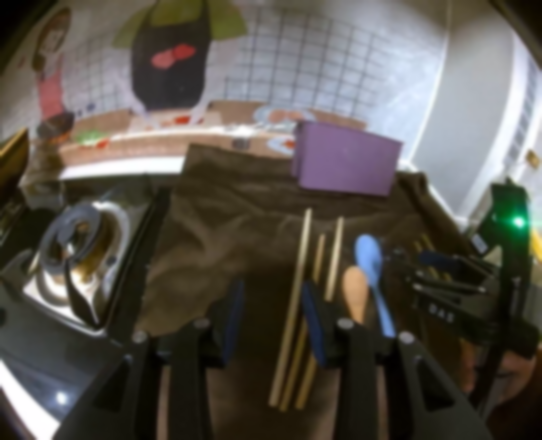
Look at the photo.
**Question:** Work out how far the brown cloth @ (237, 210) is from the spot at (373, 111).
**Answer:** Best guess: 336 mm.

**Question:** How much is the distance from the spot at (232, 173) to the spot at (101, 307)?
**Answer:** Roughly 272 mm.

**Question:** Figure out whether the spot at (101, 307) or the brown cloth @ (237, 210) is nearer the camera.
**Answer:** The spot at (101, 307), by the look of it.

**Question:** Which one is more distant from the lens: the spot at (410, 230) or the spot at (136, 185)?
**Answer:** The spot at (410, 230), I'd say.

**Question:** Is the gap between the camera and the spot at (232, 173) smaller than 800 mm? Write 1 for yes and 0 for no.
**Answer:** 1

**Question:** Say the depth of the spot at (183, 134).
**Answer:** Close to 354 mm.

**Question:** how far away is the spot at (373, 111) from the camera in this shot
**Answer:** Roughly 335 mm.

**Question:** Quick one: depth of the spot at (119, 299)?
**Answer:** Roughly 164 mm from the viewpoint.

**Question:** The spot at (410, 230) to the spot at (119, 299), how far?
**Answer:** Roughly 419 mm in a straight line.

